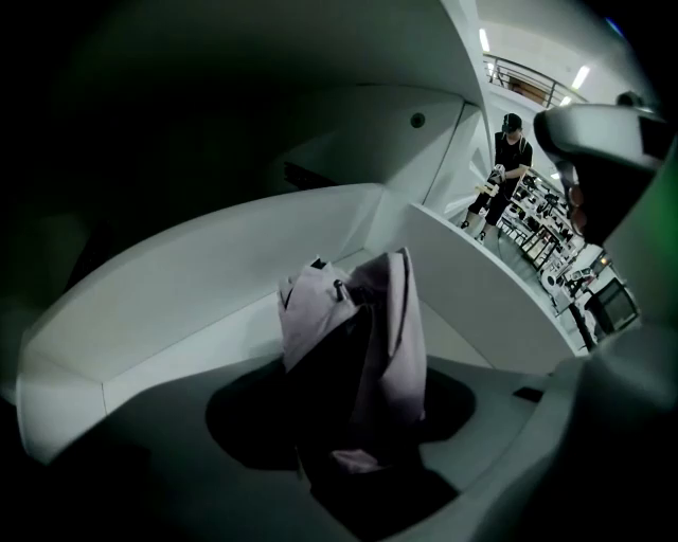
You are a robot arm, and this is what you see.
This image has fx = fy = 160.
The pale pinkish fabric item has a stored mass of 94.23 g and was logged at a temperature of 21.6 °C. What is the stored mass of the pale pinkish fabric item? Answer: The stored mass of the pale pinkish fabric item is 94.23 g.
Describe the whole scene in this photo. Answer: A wide, distorted view shows a pale pinkish, folded fabric item in front of an open white compartment with dark areas around it. In the background on the right, a person in a dark cap and dark clothes stands in a bright room near cluttered shelves or tables. A railing and ceiling lights are visible above.
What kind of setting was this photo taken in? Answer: An indoor room or workspace
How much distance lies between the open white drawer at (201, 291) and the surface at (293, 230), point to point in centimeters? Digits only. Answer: 7.5
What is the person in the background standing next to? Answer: The person is standing next to cluttered shelves or tables full of equipment.
